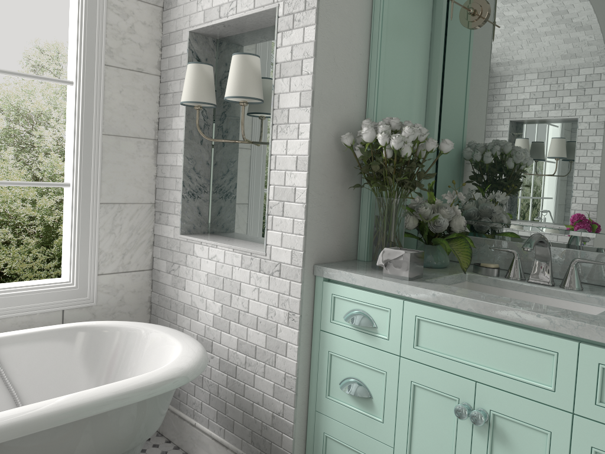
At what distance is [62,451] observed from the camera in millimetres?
1708

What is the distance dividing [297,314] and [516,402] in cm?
91

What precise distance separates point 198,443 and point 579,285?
78.4 inches

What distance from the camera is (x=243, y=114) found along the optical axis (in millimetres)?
2408

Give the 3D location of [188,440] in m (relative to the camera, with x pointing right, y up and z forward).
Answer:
(-0.61, -1.26, 2.80)

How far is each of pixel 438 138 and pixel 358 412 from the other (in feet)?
4.49

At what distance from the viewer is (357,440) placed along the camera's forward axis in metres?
2.08

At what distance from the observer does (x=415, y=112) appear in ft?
8.55

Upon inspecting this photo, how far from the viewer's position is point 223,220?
113 inches

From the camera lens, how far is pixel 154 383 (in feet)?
6.15

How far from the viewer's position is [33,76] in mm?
2540

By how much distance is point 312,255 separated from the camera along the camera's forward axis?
7.33ft

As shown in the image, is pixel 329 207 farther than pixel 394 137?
Yes

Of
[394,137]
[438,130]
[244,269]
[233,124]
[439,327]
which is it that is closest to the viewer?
[439,327]

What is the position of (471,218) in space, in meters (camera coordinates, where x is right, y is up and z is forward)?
(0.81, -0.06, 2.51)

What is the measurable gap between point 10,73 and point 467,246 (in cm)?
223

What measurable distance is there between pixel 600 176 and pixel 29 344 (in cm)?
253

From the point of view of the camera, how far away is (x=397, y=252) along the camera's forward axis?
202 centimetres

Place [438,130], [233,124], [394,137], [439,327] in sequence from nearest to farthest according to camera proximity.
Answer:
[439,327], [394,137], [438,130], [233,124]

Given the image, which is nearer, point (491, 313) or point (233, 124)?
point (491, 313)

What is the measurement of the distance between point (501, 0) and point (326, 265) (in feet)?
4.77

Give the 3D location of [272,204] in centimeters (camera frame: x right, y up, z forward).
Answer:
(-13, 0, 232)

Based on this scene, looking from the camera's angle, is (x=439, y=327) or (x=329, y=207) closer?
(x=439, y=327)
